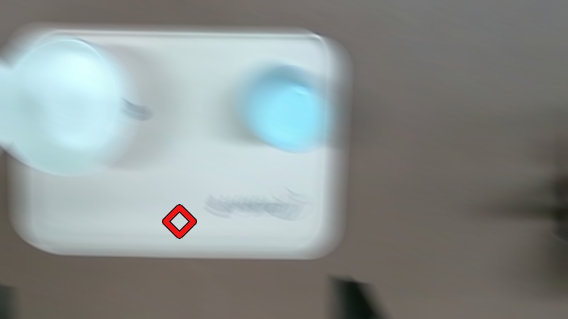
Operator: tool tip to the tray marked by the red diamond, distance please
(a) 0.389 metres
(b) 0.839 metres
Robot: (a) 0.389 metres
